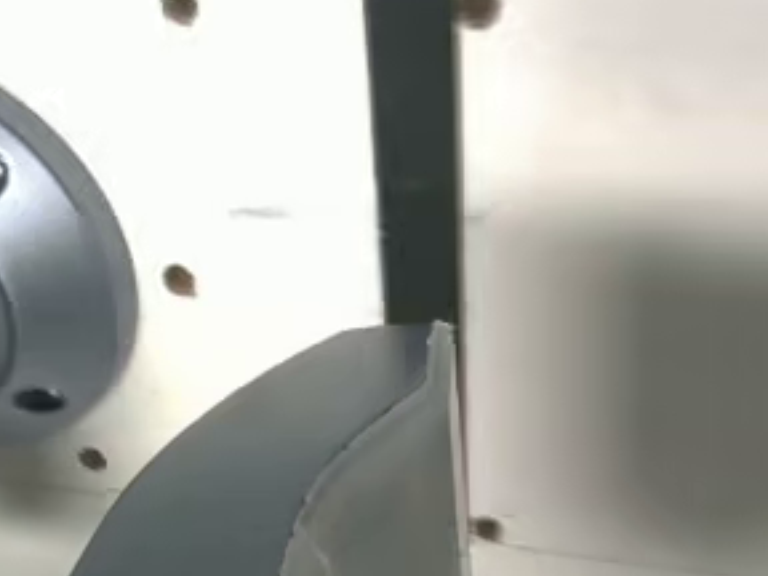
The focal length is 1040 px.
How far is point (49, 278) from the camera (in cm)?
24.7
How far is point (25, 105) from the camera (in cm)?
24.1
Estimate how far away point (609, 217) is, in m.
0.228
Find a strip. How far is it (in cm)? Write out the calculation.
Position in the image: (412, 137)
Edges: (371, 143), (459, 141)
Apparent size = √((459 - 371)² + (143 - 141)²) = 88 px
Physical size ≈ 2.0 cm
Depth = focal length × physical size / apparent size = 1040 × 2.0 / 88 = 23.6 cm
